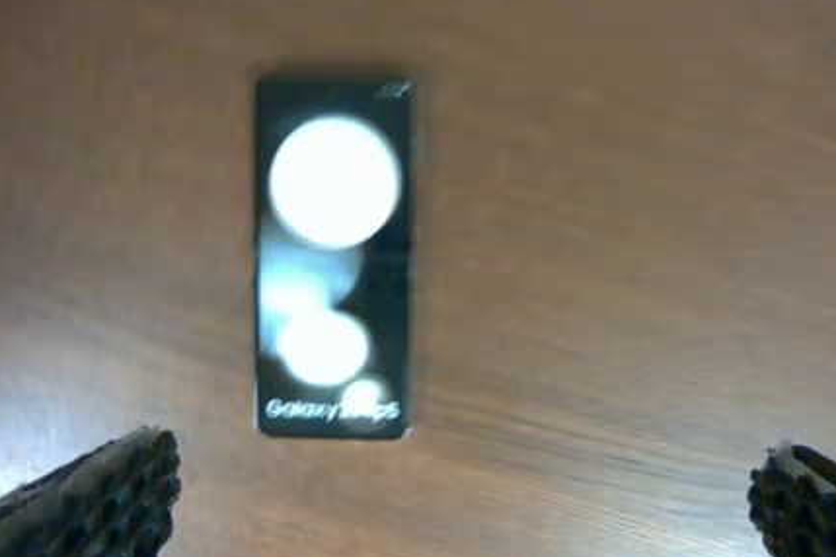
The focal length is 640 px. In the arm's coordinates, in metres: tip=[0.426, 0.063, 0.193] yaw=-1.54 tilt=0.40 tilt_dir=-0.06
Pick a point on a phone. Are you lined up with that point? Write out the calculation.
Phone: at (334, 115)
Spot straight below the gripper: (462, 297)
Offset right in the picture ≈ -0.059 m
Offset up in the picture ≈ 0.084 m
Picture right, in the arm's axes = (cos(yaw), sin(yaw)) = (cos(-1.54), sin(-1.54)) = (0.031, -1.000)
Picture up, in the arm's axes = (-sin(yaw), cos(yaw)) = (1.000, 0.031)
Move = offset right × picture right + offset up × picture up = -0.059 × (0.031, -1.000) + 0.084 × (1.000, 0.031) = (0.082, 0.062) m
Target = tip + move = (0.426, 0.063) + (0.082, 0.062) = (0.508, 0.125) m
Distance to move = √(0.082² + 0.062²) = 0.103 m
Lined up (within 0.02 m)? 0.103 ≥ 0.02, so no
